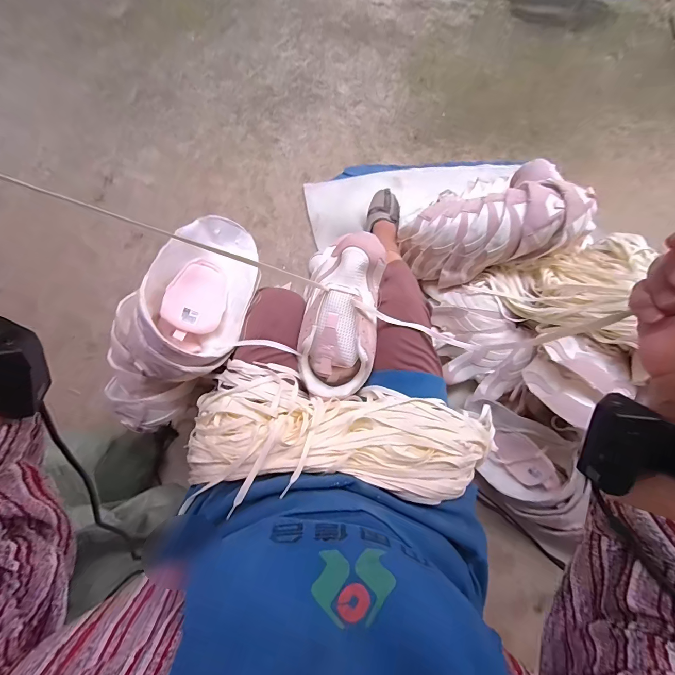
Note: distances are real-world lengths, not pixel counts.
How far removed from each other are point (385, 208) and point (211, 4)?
117.8 centimetres

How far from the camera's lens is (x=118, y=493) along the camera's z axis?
2.269ft

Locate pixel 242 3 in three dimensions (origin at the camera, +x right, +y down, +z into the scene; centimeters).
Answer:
(-36.1, -127.6, 126.6)

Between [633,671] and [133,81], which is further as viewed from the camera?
[133,81]

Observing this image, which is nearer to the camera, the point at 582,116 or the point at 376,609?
the point at 376,609

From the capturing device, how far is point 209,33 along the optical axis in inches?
47.82

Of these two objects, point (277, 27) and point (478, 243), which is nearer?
point (478, 243)

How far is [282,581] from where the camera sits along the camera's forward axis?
26.8 centimetres

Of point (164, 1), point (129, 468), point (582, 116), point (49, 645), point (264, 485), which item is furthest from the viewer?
point (164, 1)

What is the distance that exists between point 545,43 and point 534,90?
252 millimetres

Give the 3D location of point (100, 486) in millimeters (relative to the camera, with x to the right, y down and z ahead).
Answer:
(-463, 291, 649)

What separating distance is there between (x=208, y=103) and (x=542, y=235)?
1133mm

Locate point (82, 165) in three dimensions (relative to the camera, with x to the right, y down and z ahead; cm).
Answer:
(-82.6, -55.7, 107.5)

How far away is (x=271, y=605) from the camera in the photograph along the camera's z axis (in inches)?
9.82

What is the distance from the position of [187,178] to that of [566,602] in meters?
1.27

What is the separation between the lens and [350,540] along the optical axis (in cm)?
30.0

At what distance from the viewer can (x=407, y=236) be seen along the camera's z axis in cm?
82.3

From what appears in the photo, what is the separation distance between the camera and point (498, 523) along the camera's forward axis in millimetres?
789

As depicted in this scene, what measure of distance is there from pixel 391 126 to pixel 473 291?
695 mm

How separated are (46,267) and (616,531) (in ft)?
4.04

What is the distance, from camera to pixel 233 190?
1034mm

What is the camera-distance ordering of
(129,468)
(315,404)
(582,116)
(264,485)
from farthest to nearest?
1. (582,116)
2. (129,468)
3. (315,404)
4. (264,485)

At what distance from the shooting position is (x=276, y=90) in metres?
1.15
